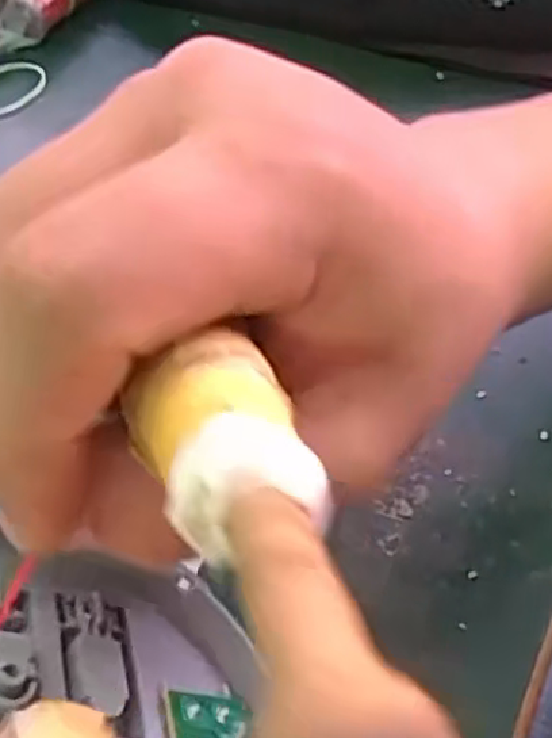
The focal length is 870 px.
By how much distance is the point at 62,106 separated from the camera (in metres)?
0.43

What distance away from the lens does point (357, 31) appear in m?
0.44

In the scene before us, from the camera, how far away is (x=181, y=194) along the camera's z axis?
11.8 cm

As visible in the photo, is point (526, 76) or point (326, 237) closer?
point (326, 237)

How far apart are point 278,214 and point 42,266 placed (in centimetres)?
3.3

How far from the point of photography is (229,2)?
459 millimetres

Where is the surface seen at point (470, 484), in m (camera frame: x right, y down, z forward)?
(0.064, 0.038, 0.284)

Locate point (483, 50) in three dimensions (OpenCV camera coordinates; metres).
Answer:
(0.096, -0.145, 0.417)

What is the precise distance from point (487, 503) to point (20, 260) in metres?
0.20

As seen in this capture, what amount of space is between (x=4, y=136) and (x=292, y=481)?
0.37 metres

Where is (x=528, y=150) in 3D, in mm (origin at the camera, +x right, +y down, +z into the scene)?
(54, -46, 191)

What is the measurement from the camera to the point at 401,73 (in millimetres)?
427

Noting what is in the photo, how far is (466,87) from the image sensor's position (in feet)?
1.37

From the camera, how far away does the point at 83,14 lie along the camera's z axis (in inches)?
18.49

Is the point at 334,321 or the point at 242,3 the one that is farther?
the point at 242,3

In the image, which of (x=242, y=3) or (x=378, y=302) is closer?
(x=378, y=302)

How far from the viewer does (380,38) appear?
1.433ft

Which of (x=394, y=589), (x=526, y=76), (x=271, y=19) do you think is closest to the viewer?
(x=394, y=589)

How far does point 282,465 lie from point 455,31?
1.223 feet

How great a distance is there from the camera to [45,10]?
44.9 centimetres

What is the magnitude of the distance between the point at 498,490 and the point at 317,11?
265 mm

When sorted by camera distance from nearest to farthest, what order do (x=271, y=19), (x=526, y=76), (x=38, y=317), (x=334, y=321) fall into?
(x=38, y=317)
(x=334, y=321)
(x=526, y=76)
(x=271, y=19)

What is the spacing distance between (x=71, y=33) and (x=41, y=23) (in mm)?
16
